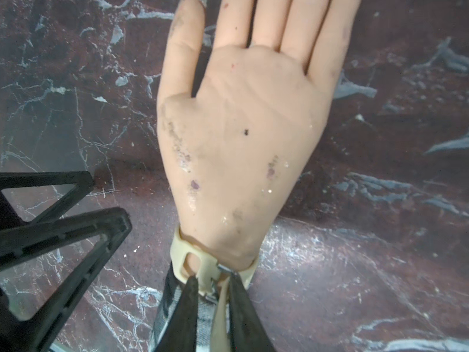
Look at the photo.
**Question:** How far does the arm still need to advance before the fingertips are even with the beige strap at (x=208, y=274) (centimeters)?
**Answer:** approximately 0.6 centimeters

